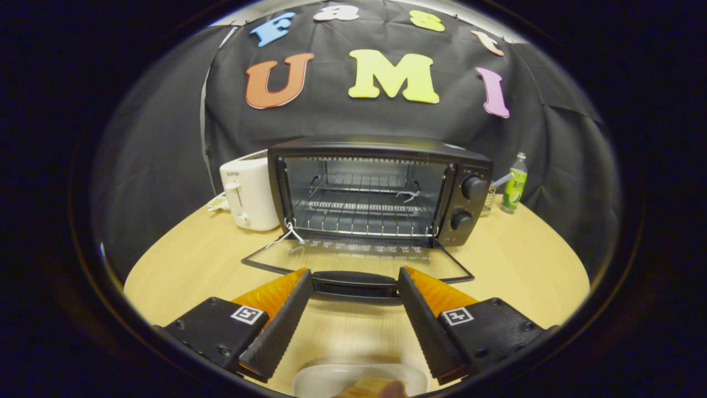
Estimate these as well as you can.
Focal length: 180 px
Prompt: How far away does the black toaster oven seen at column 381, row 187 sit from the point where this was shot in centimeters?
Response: 44cm

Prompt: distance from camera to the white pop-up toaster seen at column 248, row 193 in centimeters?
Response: 28cm

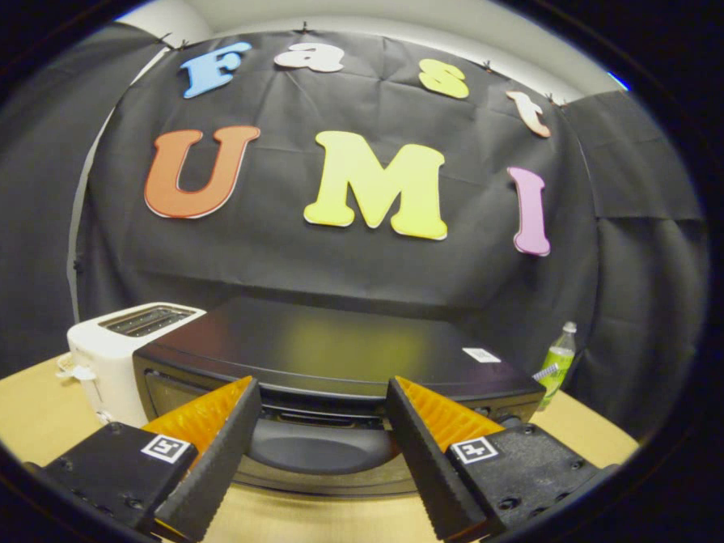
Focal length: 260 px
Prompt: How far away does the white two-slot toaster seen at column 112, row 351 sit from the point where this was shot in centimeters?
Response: 14cm

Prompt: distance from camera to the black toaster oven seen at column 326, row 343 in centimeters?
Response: 21cm

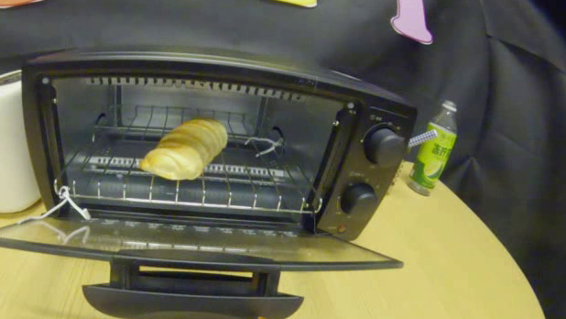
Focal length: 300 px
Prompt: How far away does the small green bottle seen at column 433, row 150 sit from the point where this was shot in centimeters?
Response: 49cm

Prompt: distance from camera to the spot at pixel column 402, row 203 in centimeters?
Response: 46cm

